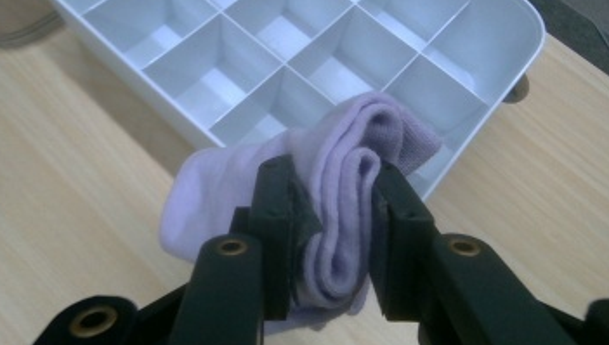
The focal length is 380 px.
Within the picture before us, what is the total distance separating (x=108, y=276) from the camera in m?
0.249

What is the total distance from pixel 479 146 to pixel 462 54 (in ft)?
0.266

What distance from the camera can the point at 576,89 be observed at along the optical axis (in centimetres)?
35.1

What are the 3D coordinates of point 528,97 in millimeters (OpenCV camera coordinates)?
(199, -67, 340)

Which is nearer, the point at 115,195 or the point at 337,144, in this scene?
the point at 337,144

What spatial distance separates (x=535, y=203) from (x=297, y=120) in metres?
0.201

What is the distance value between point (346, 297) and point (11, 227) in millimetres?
265

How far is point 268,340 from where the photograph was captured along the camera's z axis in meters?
0.250

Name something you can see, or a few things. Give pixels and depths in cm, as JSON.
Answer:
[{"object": "folded lilac sock", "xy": [347, 188], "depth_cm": 8.6}, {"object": "white divided tray", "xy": [287, 32], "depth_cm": 32.6}]

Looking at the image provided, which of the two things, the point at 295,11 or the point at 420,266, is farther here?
the point at 295,11

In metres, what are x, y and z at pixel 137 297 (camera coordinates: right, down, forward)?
(-0.110, 0.083, 0.247)

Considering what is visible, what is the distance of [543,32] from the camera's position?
0.258 m

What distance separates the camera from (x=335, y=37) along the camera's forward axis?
0.299 metres

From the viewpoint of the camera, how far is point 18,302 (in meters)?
0.236

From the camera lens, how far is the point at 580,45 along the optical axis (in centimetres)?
131.8

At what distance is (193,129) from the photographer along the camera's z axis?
0.715 feet

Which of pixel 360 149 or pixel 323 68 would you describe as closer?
pixel 360 149

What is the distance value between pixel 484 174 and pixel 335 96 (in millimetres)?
136
